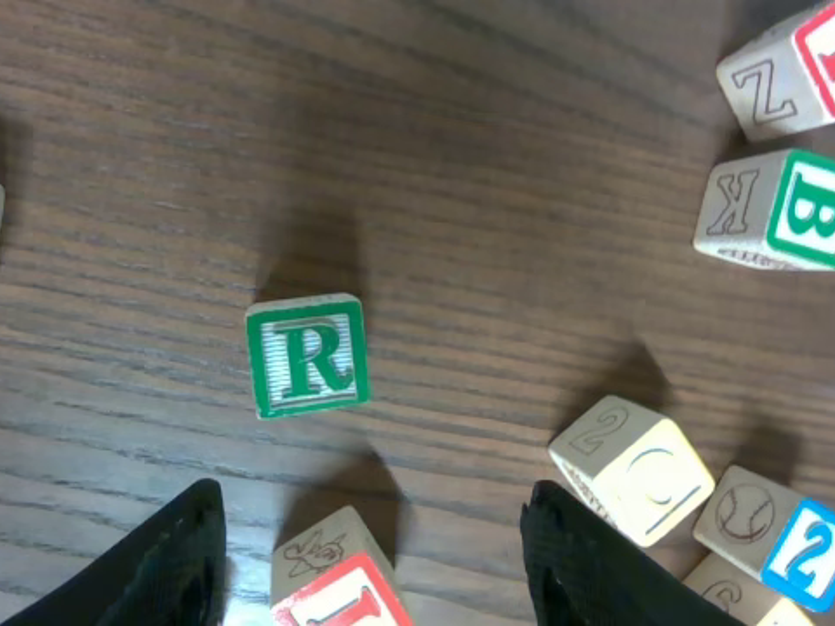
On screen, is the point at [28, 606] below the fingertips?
yes
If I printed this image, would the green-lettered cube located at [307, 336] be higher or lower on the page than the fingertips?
higher
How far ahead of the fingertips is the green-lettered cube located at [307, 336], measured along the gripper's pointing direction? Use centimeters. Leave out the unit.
5.7
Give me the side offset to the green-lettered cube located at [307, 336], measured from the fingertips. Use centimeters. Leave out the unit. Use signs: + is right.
-1.6
